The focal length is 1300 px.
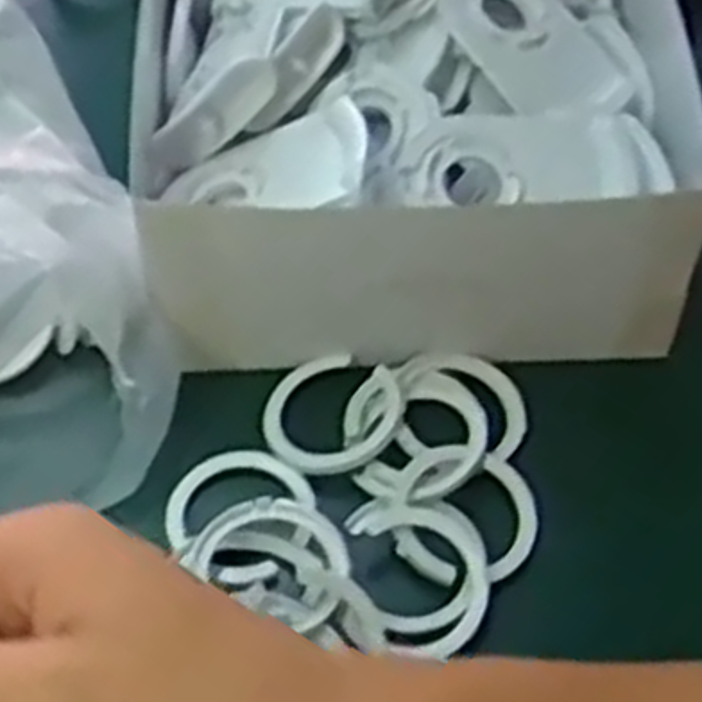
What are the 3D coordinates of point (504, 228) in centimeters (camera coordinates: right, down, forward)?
(5.2, -4.2, 44.0)

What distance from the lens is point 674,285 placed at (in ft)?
1.54

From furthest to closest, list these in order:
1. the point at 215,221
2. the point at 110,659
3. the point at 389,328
the point at 389,328 → the point at 215,221 → the point at 110,659

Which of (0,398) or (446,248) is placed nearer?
(446,248)

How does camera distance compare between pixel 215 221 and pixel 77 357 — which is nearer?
pixel 215 221

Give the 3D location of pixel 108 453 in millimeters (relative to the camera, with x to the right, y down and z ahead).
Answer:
(-86, 36, 466)

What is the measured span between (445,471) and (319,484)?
4.6 cm

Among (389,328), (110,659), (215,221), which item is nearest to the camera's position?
(110,659)

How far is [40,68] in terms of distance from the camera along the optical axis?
0.55 metres

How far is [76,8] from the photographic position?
653 mm

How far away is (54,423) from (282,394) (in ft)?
0.27

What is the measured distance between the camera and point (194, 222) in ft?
1.43

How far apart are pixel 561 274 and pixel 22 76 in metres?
0.24

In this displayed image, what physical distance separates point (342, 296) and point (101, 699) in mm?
203

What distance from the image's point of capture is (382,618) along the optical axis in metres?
0.43

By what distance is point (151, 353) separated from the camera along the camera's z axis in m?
0.48

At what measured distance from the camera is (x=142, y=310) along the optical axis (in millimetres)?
482

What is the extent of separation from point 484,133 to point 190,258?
0.12 meters

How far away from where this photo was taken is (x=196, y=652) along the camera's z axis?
12.16 inches

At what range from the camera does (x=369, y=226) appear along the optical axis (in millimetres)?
436

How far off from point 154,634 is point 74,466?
0.551ft

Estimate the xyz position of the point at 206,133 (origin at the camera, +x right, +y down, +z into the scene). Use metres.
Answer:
(-0.053, -0.080, 0.479)
